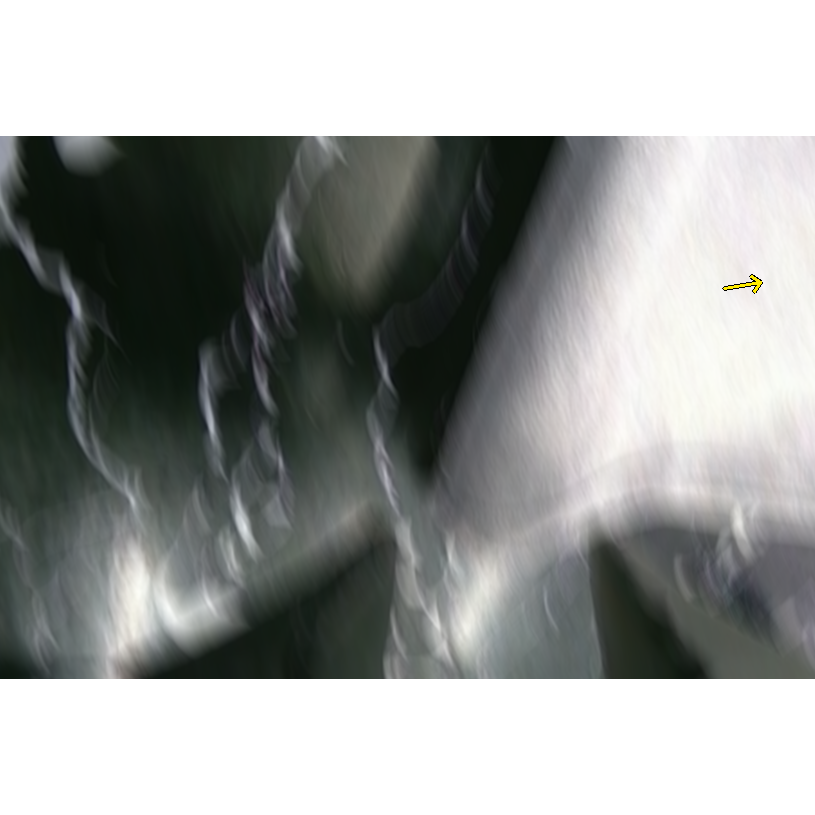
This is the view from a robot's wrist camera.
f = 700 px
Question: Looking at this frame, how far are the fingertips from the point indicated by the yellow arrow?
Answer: About 10.8 cm.

